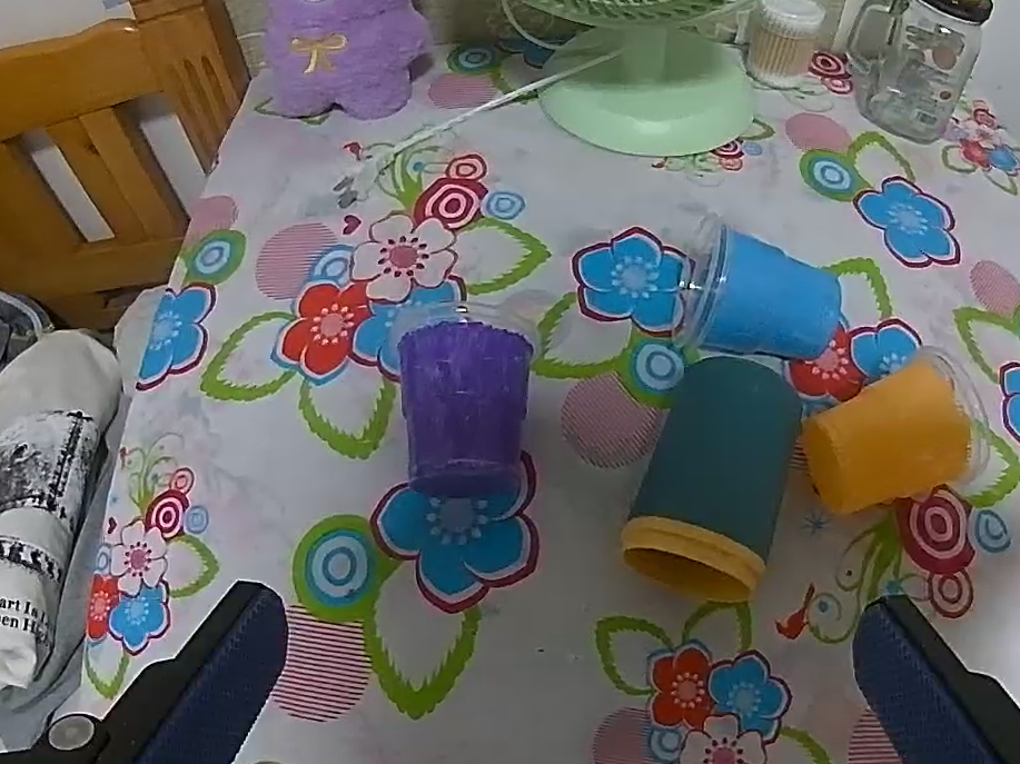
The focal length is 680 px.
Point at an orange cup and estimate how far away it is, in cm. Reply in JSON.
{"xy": [914, 433], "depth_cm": 29.8}
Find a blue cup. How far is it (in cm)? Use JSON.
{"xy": [754, 297], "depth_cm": 34.2}
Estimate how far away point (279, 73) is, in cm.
46.7
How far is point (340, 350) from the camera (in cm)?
39.3
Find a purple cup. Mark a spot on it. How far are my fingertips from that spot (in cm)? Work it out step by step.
Where the fingertips would meet: pixel (563, 570), depth ≈ 13.1 cm
Purple cup: pixel (463, 357), depth ≈ 31.4 cm
Ahead = object depth − fingertip depth = 31.4 − 13.1 = 18.3 cm
Right of the fingertips ≈ -4.7 cm
Down from the fingertips ≈ -5.1 cm
Straight-line distance = √(ahead² + right² + down²) = √(18.3² + (-4.7)² + (-5.1)²) = 19.6 cm
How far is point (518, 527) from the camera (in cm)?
33.9
